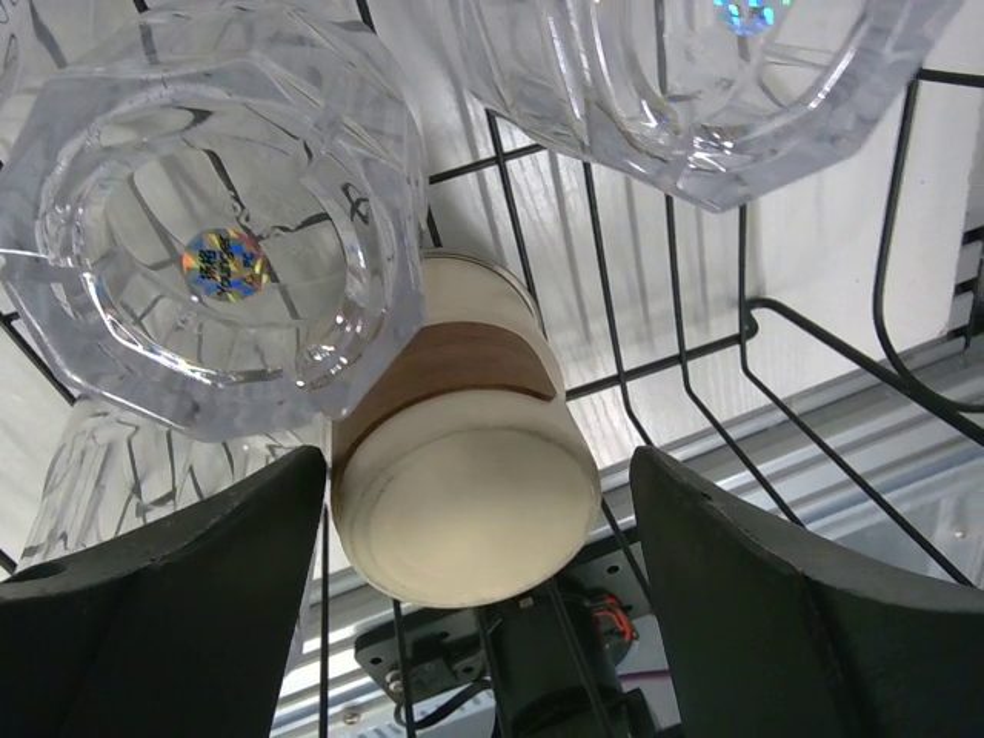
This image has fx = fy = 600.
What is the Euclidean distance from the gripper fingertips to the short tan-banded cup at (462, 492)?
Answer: 16 millimetres.
